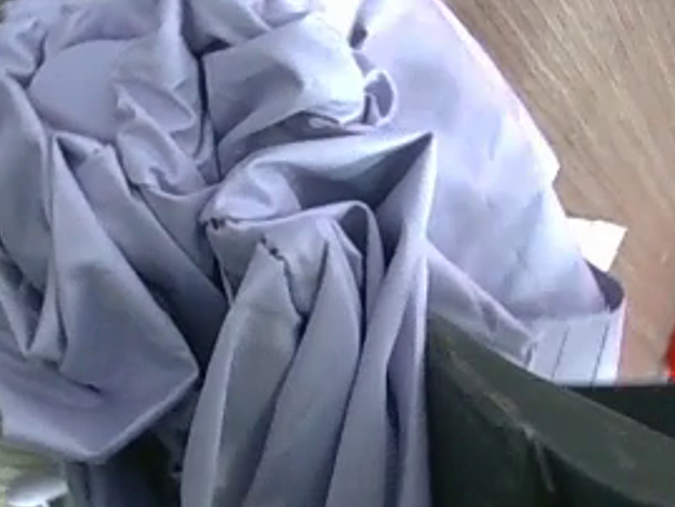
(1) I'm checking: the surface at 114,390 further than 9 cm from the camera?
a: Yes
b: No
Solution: a
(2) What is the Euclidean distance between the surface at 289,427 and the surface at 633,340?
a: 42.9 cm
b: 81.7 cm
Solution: a
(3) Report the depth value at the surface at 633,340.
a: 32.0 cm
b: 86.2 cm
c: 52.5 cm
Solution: c
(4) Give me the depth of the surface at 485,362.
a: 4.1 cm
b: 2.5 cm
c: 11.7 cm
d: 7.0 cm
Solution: c
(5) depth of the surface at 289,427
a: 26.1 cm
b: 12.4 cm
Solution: b
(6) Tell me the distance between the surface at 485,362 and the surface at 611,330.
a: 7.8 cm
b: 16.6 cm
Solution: a
